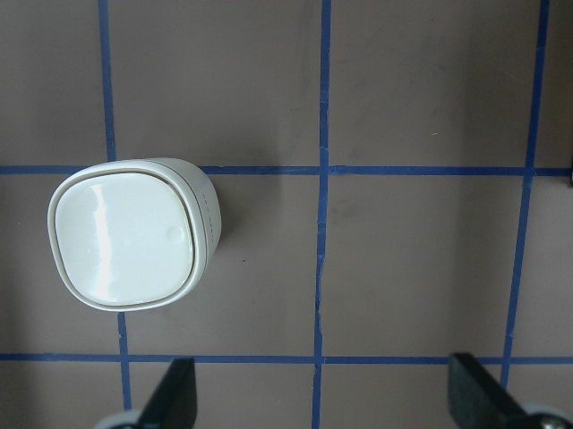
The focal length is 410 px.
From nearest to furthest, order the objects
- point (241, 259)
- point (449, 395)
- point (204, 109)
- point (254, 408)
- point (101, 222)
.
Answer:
point (449, 395)
point (101, 222)
point (204, 109)
point (241, 259)
point (254, 408)

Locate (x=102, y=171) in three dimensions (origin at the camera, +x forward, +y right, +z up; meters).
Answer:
(0.337, -0.154, 0.033)

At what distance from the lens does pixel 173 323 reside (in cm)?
51.1

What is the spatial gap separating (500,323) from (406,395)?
148 mm

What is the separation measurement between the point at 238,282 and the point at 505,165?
1.116 feet

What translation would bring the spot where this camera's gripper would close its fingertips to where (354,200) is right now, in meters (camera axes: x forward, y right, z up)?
(0.323, 0.062, 0.073)

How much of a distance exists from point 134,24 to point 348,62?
9.27 inches

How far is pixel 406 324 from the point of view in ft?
1.676

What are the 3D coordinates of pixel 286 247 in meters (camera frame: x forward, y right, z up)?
(0.493, -0.006, -0.042)

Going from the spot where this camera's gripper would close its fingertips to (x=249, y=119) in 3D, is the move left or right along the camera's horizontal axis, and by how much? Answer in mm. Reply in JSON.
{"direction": "left", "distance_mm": 59}

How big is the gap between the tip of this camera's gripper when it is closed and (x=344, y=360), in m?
0.386

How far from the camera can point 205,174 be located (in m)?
0.468

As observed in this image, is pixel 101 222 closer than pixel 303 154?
Yes

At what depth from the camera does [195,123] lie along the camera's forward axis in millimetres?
465

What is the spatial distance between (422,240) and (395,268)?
1.81 inches

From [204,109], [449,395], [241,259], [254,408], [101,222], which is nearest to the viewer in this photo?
[449,395]

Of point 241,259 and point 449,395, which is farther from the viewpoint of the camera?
point 241,259

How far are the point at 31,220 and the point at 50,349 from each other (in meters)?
0.167

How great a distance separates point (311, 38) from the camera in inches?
17.68

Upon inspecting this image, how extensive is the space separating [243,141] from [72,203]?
19.4 cm

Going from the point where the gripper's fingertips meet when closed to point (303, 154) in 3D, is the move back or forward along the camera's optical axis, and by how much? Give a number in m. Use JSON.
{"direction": "forward", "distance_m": 0.312}

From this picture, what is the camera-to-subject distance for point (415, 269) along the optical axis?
0.498 meters

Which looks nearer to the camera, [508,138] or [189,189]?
[189,189]

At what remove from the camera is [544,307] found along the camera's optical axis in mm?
505

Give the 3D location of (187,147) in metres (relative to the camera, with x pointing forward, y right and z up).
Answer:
(0.470, -0.119, 0.073)

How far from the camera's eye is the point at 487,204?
1.582 feet

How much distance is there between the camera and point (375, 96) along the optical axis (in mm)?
460
